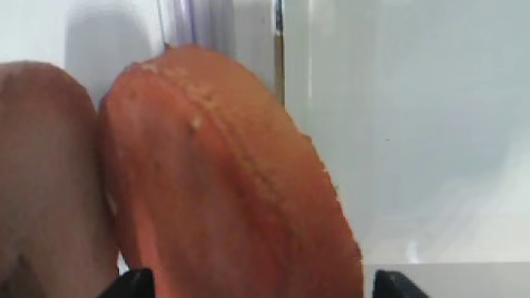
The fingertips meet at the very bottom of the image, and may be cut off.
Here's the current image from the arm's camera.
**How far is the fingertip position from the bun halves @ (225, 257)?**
Estimated at 1.3 cm.

